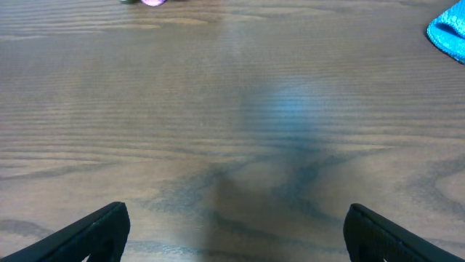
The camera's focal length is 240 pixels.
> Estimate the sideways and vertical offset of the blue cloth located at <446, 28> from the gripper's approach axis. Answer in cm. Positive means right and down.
[23.0, -6.0]
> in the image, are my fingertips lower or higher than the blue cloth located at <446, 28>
lower
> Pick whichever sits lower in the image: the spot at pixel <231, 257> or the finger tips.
the spot at pixel <231, 257>
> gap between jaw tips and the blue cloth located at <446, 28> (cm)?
31.5
